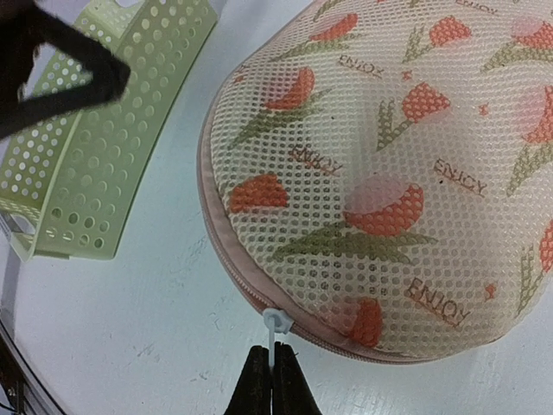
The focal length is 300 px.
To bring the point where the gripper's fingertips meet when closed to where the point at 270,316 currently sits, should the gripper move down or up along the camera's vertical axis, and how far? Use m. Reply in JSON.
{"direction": "up", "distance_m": 0.017}

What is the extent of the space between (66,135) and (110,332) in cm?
27.4

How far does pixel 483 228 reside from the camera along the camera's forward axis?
82 mm

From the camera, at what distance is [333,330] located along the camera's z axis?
3.24 inches

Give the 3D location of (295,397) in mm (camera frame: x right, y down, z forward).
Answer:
(6, 47, 63)

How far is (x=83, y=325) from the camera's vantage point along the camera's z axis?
0.238m

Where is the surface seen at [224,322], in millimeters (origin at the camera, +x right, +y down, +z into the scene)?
(-30, 73, 180)

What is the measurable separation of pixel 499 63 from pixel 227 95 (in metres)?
0.128

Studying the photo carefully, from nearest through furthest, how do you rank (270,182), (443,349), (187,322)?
(443,349)
(270,182)
(187,322)

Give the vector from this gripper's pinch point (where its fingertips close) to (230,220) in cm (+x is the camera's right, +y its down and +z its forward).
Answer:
(-1.5, -4.7, 1.0)

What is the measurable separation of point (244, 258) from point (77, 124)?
0.170 meters

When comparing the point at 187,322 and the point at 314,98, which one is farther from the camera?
the point at 187,322

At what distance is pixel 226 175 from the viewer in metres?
0.112

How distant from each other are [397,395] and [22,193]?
1.429 feet

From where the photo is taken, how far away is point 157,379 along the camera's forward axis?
189mm

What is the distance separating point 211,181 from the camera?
11.5 cm

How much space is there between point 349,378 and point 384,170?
0.114 m

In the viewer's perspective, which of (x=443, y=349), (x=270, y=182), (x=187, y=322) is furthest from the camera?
(x=187, y=322)

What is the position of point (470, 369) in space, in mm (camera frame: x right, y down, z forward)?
(105, 85, 115)

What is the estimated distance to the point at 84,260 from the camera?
0.849ft

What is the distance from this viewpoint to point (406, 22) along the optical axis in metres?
0.116

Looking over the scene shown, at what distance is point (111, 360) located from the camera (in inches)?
8.36

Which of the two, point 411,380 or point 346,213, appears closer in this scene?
point 346,213

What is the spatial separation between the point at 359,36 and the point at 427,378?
0.584ft

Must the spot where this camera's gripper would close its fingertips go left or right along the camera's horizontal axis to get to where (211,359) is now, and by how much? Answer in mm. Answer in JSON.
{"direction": "left", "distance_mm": 40}

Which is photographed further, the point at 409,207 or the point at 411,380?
the point at 411,380

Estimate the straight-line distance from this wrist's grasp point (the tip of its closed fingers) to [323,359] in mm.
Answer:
71
